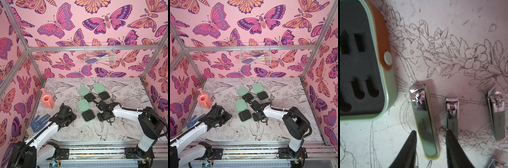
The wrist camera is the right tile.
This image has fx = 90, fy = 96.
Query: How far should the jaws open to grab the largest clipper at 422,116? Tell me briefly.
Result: Width-wise, the largest clipper at 422,116 comes in at 17 mm.
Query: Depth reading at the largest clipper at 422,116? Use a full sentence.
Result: The distance from the camera to the largest clipper at 422,116 is 94 mm.
